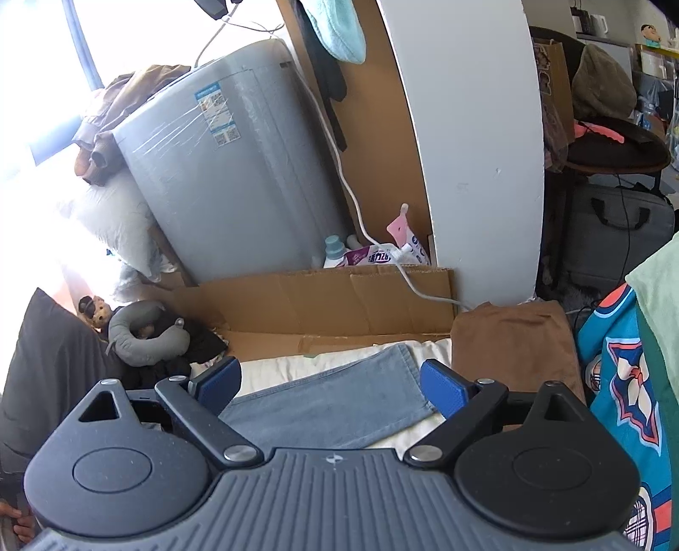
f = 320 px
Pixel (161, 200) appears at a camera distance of 76.3 centimetres.
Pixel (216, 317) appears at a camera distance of 100.4 centimetres.
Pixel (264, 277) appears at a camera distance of 82.6 centimetres.
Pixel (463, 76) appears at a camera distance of 39.2 centimetres.
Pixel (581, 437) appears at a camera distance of 5.0 centimetres.
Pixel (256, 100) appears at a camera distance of 58.7 centimetres.
